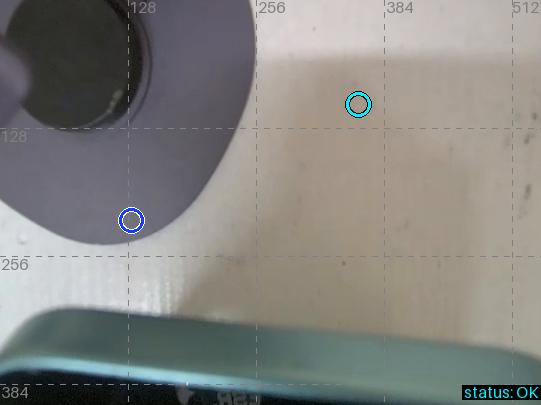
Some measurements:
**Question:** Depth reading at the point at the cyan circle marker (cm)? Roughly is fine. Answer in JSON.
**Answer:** {"answer_cm": 9}

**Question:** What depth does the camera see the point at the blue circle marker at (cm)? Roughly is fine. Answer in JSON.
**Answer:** {"answer_cm": 10}

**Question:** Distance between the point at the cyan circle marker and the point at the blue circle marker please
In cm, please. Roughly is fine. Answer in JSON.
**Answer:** {"answer_cm": 6}

